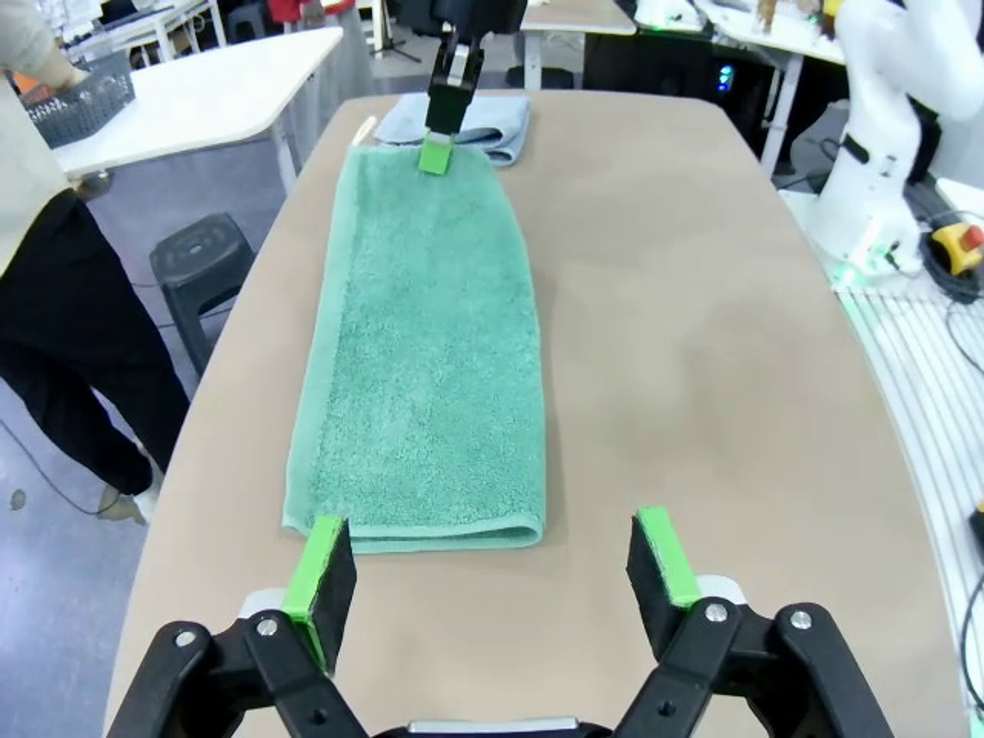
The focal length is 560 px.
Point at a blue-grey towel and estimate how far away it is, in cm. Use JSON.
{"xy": [494, 129], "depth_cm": 64.2}
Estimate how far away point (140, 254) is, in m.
2.053
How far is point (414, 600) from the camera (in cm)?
32.7
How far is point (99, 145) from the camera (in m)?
0.857
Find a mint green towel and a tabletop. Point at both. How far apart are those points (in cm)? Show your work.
Mint green towel: pixel (425, 354), depth ≈ 44.0 cm
Tabletop: pixel (694, 339), depth ≈ 45.4 cm
Difference across the image ≈ 22.5 cm
Depth difference = 45.4 - 44.0 = 1.4 cm
Distance = √(difference across the image² + depth difference²) = √(22.5² + 1.4²) = 22.5 cm
